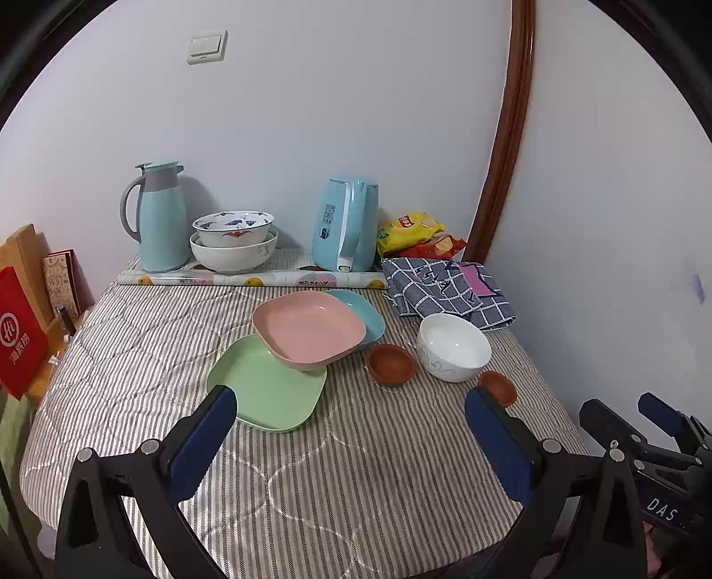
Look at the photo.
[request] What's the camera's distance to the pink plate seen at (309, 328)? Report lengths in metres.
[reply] 0.399
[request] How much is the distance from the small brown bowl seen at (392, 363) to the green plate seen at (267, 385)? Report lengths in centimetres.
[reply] 18.3
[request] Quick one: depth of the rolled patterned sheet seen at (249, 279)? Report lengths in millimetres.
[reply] 504
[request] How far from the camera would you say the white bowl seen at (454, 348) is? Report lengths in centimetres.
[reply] 43.0
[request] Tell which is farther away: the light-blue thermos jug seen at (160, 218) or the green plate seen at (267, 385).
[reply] light-blue thermos jug
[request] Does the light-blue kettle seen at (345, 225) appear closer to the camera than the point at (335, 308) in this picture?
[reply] no
